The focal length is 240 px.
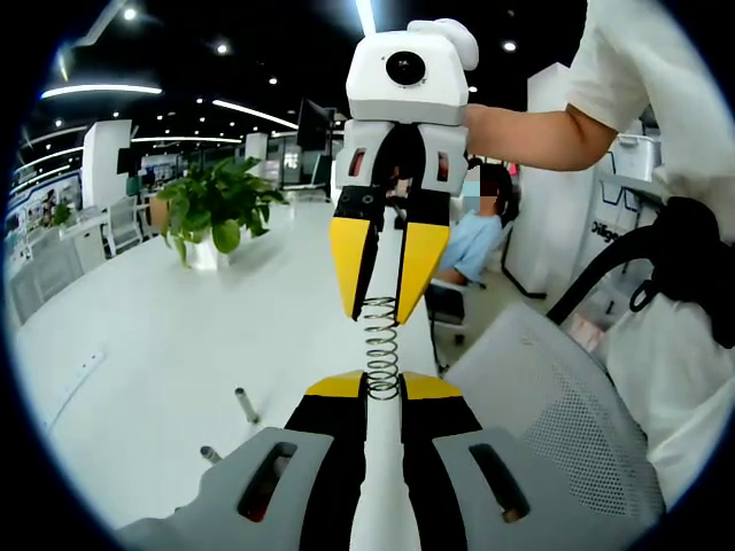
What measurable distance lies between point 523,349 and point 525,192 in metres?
3.017

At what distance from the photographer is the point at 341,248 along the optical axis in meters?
0.118

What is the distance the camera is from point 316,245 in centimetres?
80.9

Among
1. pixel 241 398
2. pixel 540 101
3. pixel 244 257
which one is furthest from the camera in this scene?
pixel 540 101

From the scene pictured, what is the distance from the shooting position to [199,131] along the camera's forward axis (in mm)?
4278

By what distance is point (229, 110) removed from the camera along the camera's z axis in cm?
391.8

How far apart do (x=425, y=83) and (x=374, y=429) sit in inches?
12.76

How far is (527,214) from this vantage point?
8.108ft

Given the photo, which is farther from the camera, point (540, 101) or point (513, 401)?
point (540, 101)

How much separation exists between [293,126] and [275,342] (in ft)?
20.303

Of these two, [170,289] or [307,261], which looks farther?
[307,261]

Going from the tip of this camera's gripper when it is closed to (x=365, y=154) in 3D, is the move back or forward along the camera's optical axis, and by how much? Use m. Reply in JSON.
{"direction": "forward", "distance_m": 0.020}

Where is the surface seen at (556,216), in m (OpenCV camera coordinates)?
(1.801, -0.533, 1.927)

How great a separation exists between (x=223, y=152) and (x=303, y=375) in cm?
677.4

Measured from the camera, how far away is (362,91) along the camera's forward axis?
0.120m

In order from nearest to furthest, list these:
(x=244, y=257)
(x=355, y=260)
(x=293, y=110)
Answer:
(x=355, y=260), (x=244, y=257), (x=293, y=110)

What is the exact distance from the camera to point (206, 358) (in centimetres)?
28.9

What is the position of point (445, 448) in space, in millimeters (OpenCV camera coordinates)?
(19, 51, 54)

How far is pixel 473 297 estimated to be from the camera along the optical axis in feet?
7.434

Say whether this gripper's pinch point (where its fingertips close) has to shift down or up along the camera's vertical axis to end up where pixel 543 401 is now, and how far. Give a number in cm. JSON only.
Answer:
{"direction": "down", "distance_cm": 7.2}

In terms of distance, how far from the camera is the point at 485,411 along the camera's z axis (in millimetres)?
230

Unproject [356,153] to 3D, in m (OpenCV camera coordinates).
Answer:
(-0.013, -0.071, 0.137)

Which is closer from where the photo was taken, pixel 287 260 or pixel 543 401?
pixel 543 401

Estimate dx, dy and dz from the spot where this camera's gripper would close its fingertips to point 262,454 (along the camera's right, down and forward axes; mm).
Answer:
(-35, -8, -69)

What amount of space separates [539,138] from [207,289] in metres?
0.671

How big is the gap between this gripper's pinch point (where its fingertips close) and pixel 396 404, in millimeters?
198

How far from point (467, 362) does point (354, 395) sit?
25.0 cm
